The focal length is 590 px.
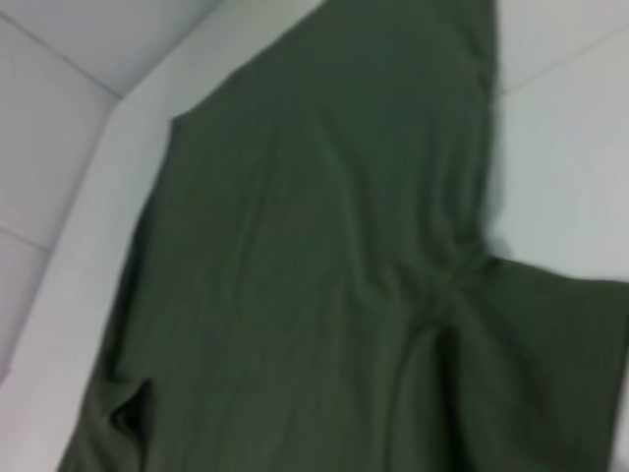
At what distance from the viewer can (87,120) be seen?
1214 millimetres

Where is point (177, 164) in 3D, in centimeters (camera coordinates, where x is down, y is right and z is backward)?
(-10.0, -19.3, -80.8)

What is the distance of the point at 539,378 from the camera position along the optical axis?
11.35 inches

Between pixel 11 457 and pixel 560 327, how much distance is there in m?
0.707

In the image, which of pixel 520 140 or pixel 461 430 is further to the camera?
pixel 520 140

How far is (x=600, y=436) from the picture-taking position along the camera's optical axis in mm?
259

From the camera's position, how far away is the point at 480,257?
34.7 centimetres

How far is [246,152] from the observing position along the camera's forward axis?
66.5cm

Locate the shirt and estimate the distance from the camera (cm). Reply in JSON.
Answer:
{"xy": [324, 266], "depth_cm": 45.4}

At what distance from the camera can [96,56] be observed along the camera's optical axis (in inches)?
46.74

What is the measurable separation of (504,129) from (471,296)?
0.403 feet

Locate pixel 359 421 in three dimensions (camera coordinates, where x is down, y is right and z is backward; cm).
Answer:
(10.8, 2.3, -35.5)

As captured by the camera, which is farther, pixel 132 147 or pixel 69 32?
pixel 69 32

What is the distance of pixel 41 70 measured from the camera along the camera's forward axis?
116.5 cm

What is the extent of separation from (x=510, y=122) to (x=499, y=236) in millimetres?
87

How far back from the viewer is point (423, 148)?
1.432ft

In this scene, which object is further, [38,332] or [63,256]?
[63,256]

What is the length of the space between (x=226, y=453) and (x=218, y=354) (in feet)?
0.310
